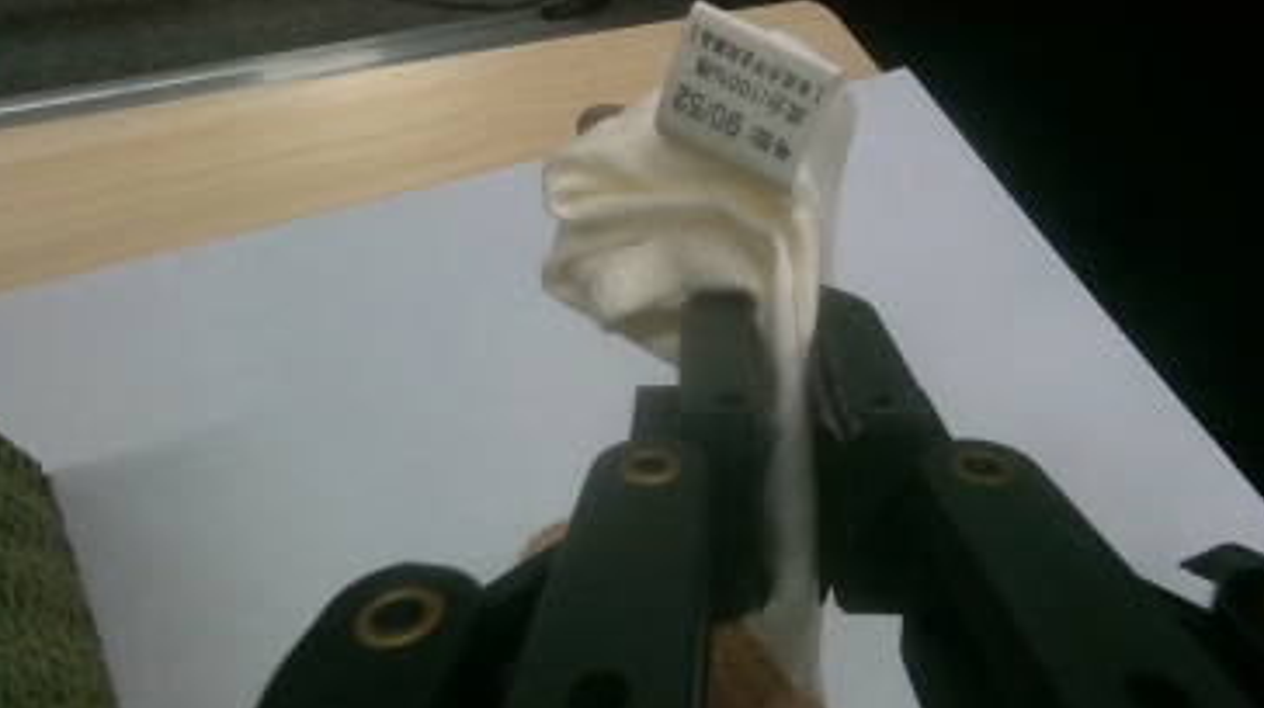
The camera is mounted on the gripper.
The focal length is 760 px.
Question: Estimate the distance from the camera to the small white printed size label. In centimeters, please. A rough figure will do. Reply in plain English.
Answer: The small white printed size label appears at a camera distance of 10 cm.

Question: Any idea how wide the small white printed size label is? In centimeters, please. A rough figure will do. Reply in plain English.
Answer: A grasp on the small white printed size label requires a jaw opening of about 2 cm.

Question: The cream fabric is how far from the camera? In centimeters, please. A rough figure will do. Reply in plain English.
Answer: From the lens, the cream fabric is about 11 cm away.

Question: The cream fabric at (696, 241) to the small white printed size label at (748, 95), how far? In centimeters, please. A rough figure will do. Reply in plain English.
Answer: The cream fabric and the small white printed size label sit about 2 cm from each other.

